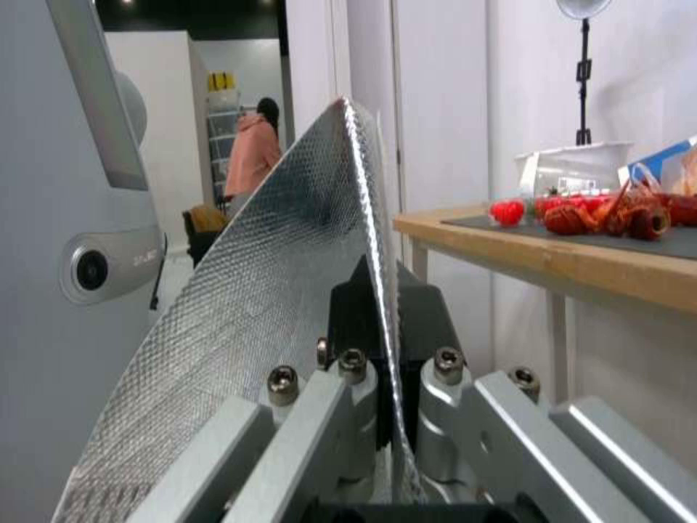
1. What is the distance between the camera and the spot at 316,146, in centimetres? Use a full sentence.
The depth of the spot at 316,146 is 14.3 cm.
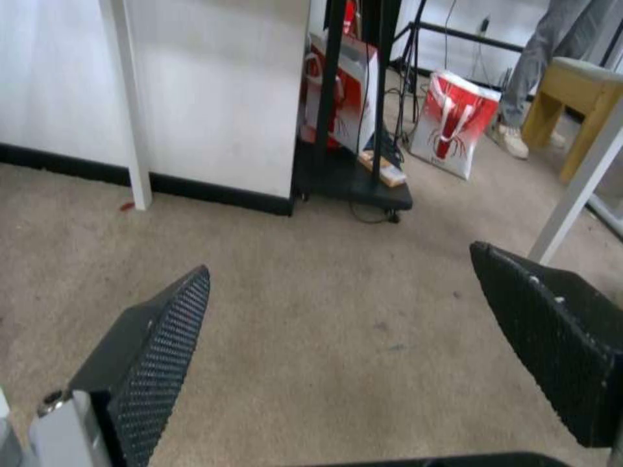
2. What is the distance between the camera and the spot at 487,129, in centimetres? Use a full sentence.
The depth of the spot at 487,129 is 197.6 cm.
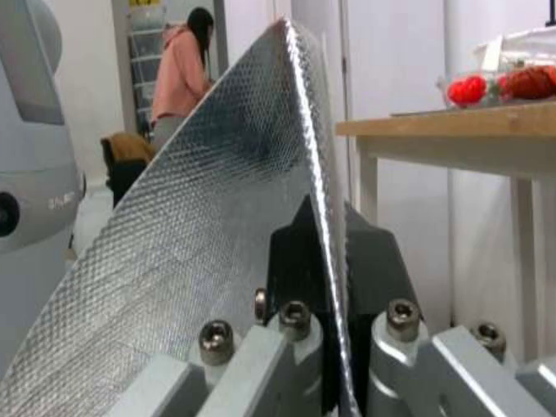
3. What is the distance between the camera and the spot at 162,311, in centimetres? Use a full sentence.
The depth of the spot at 162,311 is 15.6 cm.
